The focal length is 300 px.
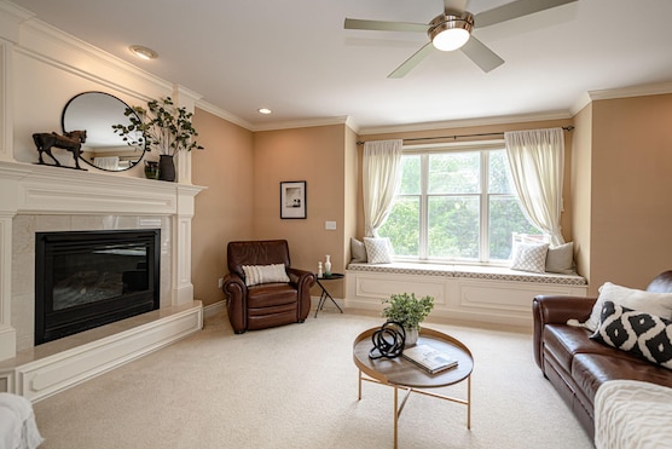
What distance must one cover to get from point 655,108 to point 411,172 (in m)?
2.81

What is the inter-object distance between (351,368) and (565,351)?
5.23 ft

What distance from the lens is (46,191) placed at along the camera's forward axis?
2.42 m

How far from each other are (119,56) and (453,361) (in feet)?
12.1

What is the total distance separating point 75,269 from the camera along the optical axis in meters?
2.70

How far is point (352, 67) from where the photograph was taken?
2.77 metres

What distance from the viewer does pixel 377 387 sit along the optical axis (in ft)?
7.44

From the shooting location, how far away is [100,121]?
283cm

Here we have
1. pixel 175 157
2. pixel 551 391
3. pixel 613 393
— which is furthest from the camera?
pixel 175 157

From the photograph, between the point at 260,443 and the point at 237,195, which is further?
the point at 237,195

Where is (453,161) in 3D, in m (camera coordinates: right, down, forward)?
(1.81, -0.96, 4.42)

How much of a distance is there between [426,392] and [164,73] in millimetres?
3722

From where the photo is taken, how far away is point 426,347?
6.51 feet

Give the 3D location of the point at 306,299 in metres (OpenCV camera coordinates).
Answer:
(-0.35, 0.93, 3.73)

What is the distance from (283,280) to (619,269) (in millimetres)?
3893

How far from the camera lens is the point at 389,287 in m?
4.12

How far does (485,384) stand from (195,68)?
150 inches

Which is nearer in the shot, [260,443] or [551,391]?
[260,443]

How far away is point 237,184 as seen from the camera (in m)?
4.45

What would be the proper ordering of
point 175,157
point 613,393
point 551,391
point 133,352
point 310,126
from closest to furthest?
1. point 613,393
2. point 551,391
3. point 133,352
4. point 175,157
5. point 310,126

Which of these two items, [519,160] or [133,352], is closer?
[133,352]

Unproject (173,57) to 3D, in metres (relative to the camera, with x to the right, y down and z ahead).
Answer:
(-1.45, -1.50, 2.78)

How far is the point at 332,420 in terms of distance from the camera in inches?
75.7
